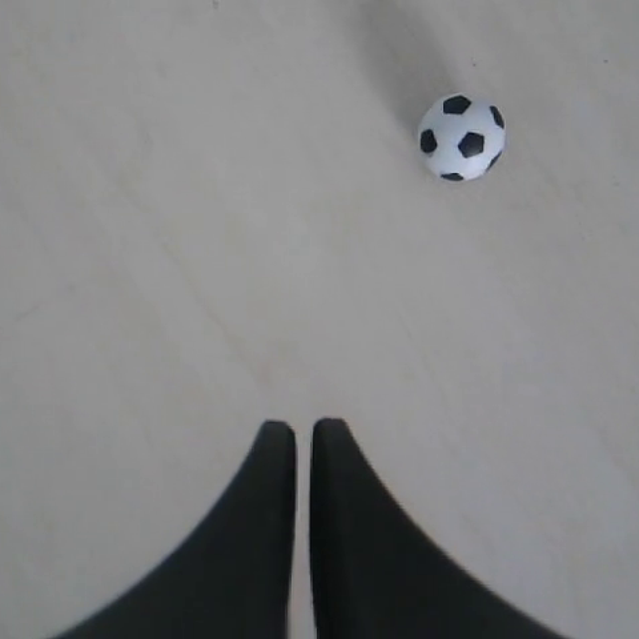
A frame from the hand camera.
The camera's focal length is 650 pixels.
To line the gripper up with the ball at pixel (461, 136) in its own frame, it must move 1.5 inches up.
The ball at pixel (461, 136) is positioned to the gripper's right.
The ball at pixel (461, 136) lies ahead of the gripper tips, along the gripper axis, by 6.4 inches.
